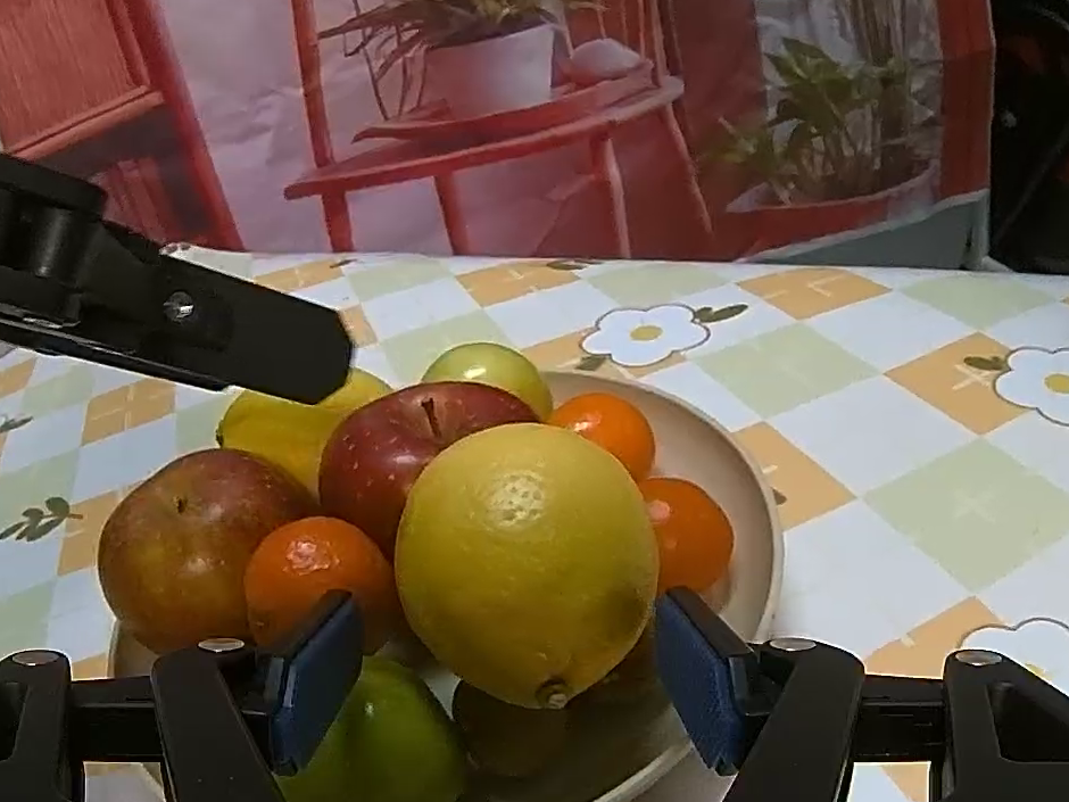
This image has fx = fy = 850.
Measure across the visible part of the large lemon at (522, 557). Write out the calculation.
True span ≈ 4.9 cm
Edges: (415, 480), (636, 639)
Apparent span = √((636 - 415)² + (639 - 480)²) = 272 px
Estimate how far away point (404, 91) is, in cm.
85.4
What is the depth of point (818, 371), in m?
0.320
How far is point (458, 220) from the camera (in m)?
0.937
